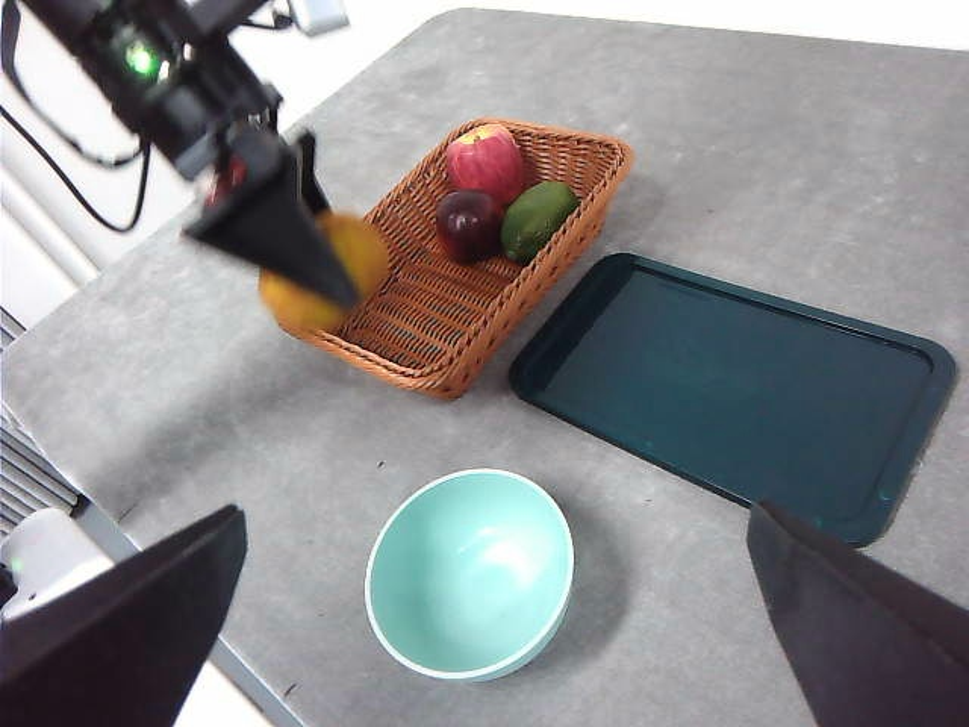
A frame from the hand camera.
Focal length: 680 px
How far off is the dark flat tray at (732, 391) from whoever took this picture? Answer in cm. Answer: Its depth is about 46.8 centimeters.
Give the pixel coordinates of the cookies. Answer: I can't find the cookies in this picture.
